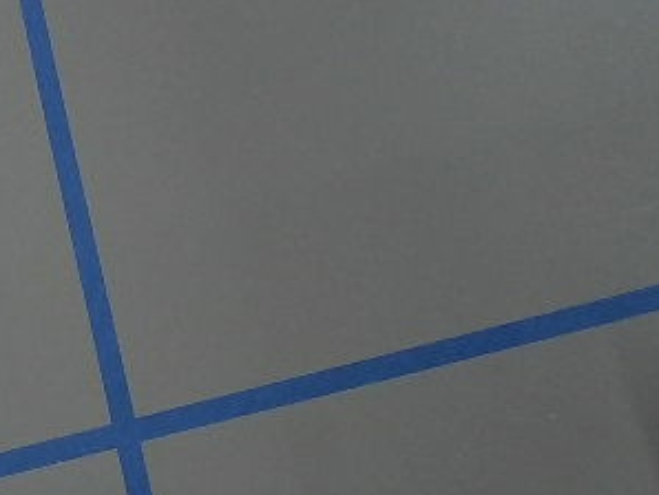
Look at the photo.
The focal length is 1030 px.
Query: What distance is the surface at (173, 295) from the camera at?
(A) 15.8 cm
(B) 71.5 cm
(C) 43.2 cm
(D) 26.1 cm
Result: C
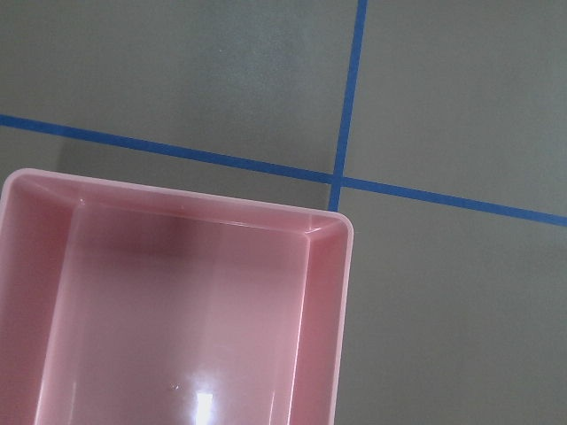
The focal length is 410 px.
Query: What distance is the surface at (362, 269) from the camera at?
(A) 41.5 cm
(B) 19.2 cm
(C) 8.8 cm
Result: A
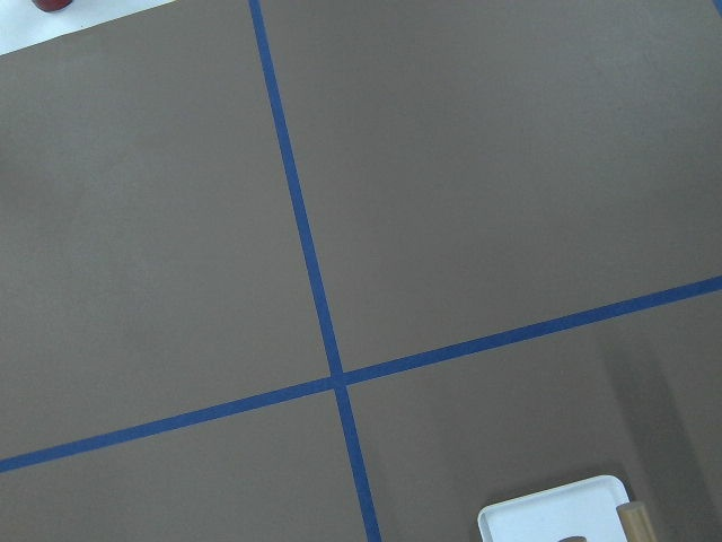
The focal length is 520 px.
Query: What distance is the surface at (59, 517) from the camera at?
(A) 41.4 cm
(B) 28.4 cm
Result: A
